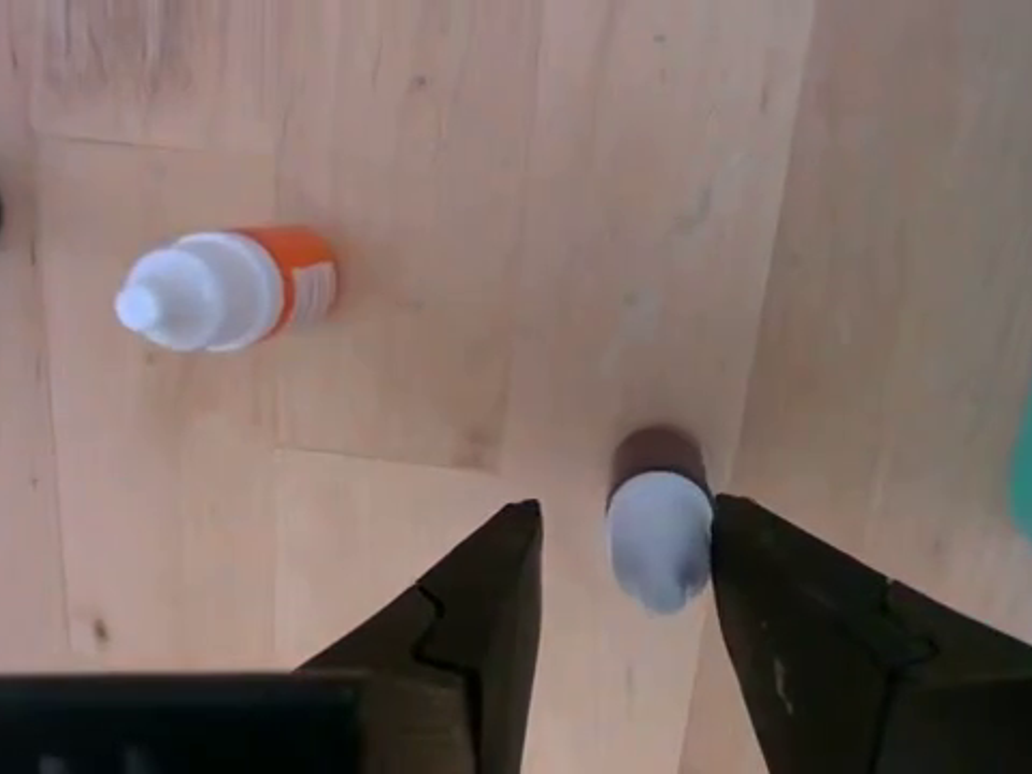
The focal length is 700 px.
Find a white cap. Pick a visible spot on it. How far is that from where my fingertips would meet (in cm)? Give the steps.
Where the fingertips would meet: at (620, 515), depth ≈ 11.0 cm
White cap: at (198, 299), depth ≈ 9.2 cm
Forward = object depth - fingertip depth = 9.2 - 11.0 = -1.8 cm
Right of the fingertips ≈ -5.8 cm
Down from the fingertips ≈ -3.2 cm
Straight-line distance = sqrt(forward^2 + right^2 + down^2) = sqrt((-1.8)^2 + (-5.8)^2 + (-3.2)^2) = 6.9 cm
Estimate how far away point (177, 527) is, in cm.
14.3
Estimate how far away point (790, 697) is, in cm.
7.8
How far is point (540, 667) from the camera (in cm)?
14.8
